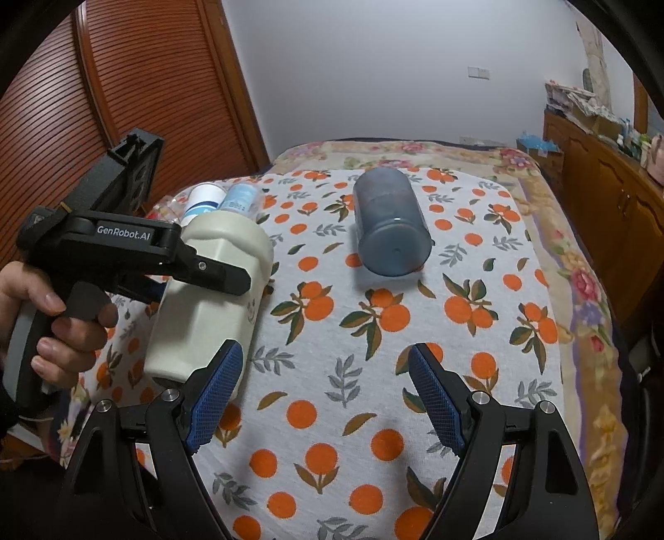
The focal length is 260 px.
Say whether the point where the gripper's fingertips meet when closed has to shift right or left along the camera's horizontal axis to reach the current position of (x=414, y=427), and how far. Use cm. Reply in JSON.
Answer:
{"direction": "right", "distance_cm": 5.5}

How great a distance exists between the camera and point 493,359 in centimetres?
15.0

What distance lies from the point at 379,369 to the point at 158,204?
0.394 meters

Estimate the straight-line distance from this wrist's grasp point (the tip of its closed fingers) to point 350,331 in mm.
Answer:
69

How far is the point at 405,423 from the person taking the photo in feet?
0.451

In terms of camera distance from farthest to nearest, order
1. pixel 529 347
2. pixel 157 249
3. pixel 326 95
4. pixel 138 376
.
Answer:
pixel 326 95 → pixel 138 376 → pixel 529 347 → pixel 157 249

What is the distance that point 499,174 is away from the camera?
2.749ft

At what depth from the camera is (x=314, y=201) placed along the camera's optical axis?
13.68 inches

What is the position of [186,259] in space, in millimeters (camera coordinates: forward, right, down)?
(125, -76, -8)

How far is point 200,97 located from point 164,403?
4.350 feet

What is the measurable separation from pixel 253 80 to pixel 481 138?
2.049 m

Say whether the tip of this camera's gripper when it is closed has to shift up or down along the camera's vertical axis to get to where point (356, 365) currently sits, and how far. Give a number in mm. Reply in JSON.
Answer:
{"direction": "down", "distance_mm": 28}

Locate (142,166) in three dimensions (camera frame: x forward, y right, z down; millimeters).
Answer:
(139, -133, -79)

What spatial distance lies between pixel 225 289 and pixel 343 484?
14.5 cm

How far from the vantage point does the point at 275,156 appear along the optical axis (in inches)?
90.12

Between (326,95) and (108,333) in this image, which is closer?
(108,333)

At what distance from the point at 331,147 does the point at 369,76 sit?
0.961 meters

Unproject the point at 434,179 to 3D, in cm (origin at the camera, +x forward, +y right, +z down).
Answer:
(33.8, 16.3, -14.3)

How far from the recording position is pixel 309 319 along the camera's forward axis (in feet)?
0.691

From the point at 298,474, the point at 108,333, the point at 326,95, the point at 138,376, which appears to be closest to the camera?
the point at 298,474

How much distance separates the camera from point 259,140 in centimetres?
209.4

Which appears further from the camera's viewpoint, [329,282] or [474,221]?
[474,221]

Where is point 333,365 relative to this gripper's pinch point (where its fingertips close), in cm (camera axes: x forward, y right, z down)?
(4.9, 0.5, 2.9)

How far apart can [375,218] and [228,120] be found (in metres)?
1.306

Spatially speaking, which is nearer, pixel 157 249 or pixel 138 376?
pixel 157 249

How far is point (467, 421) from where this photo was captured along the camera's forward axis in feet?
0.206

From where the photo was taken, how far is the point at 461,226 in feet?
0.839
